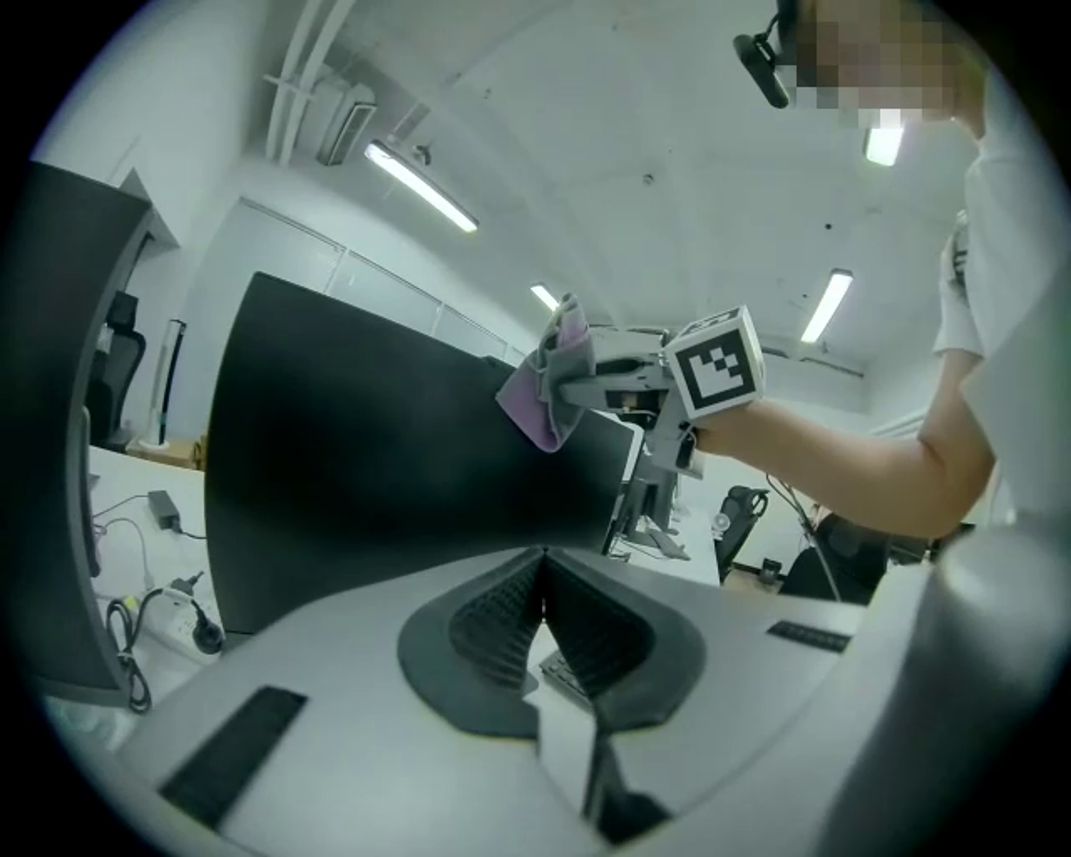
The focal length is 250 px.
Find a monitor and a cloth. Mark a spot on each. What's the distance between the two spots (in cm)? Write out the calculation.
Monitor: at (365, 459), depth ≈ 18.4 cm
Cloth: at (563, 359), depth ≈ 25.7 cm
Gap in the image plane ≈ 19.4 cm
Depth gap = 25.7 - 18.4 = 7.3 cm
Distance = sqrt(gap in the image plane^2 + depth gap^2) = sqrt(19.4^2 + 7.3^2) = 20.7 cm
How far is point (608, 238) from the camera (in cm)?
260.0
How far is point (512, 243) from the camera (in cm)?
315.8
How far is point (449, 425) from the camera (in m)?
0.231
